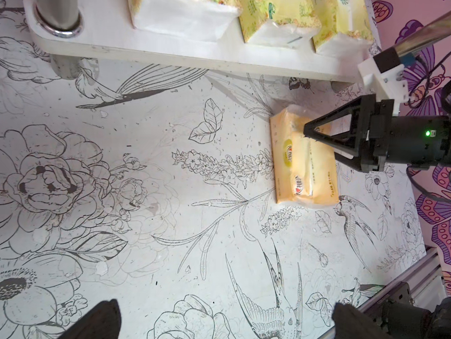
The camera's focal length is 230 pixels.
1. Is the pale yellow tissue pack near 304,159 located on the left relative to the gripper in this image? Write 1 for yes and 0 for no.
0
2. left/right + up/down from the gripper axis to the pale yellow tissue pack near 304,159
4.4 in to the right and 1.2 in down
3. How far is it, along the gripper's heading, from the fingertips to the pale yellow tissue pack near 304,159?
About 9.9 in
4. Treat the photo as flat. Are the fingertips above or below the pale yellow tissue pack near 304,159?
Below
